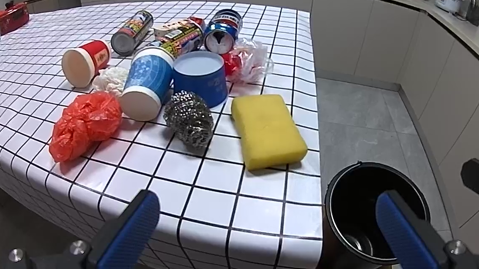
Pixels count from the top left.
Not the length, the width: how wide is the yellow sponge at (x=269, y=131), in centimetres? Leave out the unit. 6.6
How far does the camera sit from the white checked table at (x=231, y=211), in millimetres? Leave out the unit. 232
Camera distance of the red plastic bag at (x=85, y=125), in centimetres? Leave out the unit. 24.5
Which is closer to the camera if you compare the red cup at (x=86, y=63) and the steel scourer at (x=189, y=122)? steel scourer
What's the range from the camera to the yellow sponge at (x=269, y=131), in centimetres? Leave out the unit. 28.7
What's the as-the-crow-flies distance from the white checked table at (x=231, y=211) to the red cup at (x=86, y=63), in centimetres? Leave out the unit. 32.4
